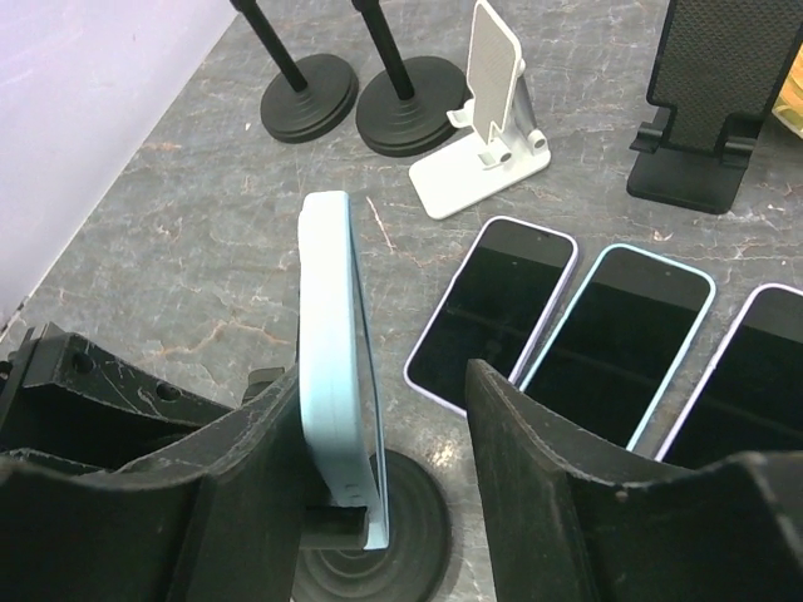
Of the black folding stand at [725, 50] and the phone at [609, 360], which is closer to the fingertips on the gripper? The phone
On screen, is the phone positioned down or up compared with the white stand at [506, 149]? Down
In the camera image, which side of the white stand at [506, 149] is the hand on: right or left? Left
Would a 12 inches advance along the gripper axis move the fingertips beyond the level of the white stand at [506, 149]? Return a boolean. True
